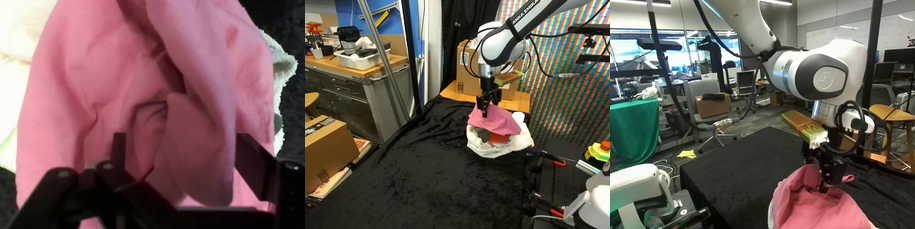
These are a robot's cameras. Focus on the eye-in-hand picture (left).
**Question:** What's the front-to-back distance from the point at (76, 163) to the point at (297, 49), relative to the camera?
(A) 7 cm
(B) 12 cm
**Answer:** (B) 12 cm

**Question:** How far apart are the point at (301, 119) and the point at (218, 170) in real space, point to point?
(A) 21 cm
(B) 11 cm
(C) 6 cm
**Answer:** (A) 21 cm

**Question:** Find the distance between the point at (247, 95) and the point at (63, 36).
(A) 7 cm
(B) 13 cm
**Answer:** (B) 13 cm

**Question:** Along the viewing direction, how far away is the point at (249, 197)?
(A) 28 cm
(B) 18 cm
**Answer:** (B) 18 cm

